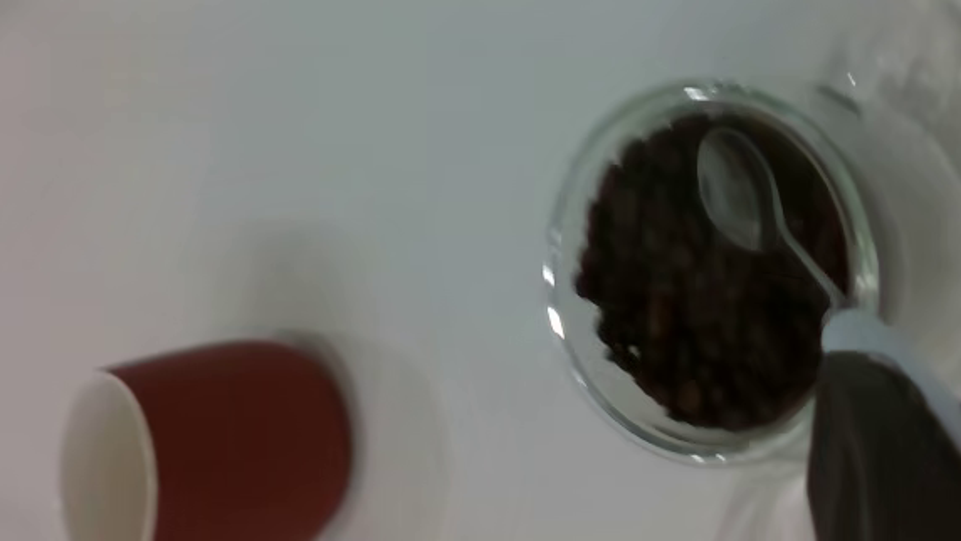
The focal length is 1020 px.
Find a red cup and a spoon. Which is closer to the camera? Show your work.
Red cup: at (222, 441), depth ≈ 37.7 cm
Spoon: at (738, 187), depth ≈ 23.2 cm
Compare the depths: 23.2 < 37.7
Answer: spoon
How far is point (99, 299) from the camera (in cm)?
57.5
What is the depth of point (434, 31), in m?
0.410
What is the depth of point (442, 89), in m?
0.403
